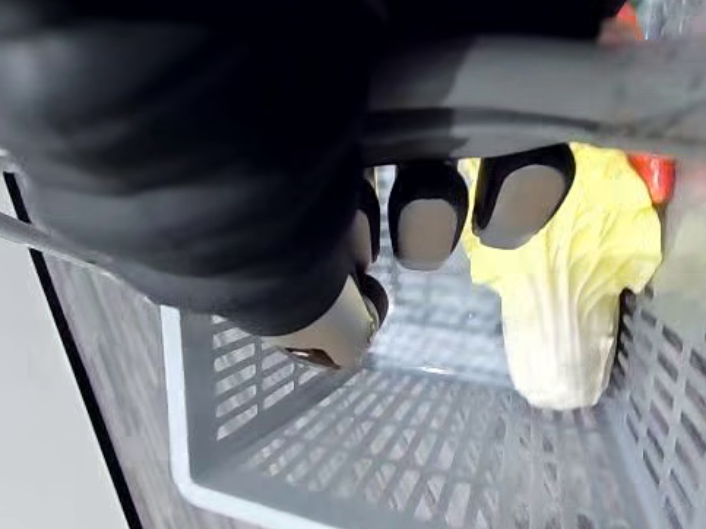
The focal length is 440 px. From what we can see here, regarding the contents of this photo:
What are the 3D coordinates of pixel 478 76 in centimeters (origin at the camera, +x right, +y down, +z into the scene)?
(1.8, -2.7, 6.6)

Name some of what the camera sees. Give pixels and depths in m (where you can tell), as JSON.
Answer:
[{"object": "basket wall", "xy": [370, 450], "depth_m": 0.308}, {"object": "vegetable", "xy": [566, 290]}]

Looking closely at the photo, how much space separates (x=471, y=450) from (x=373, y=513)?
0.260 ft

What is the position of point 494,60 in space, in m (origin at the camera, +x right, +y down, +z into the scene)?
(0.020, -0.029, 0.065)

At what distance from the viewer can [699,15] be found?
205 mm

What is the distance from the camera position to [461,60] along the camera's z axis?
0.214ft

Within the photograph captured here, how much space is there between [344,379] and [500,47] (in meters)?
0.346

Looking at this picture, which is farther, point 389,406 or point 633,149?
point 389,406

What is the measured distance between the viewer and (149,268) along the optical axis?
6.2 cm

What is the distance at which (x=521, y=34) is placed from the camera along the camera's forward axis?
0.215 ft

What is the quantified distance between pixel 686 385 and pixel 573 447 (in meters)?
0.099

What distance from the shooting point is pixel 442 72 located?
0.066m

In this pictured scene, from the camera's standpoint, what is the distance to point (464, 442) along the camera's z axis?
0.299m

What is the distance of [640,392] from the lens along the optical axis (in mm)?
254

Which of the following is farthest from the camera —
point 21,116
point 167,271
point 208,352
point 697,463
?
point 208,352

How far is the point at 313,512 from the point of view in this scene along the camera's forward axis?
0.266 m

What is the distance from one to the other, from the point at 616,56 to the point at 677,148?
0.056 feet

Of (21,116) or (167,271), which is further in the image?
(167,271)
